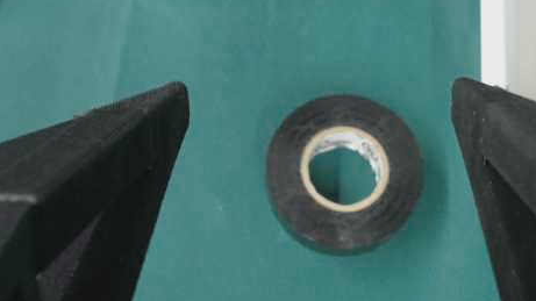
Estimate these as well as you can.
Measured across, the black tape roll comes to 6.4 centimeters.
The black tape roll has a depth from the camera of 32.0 centimeters.
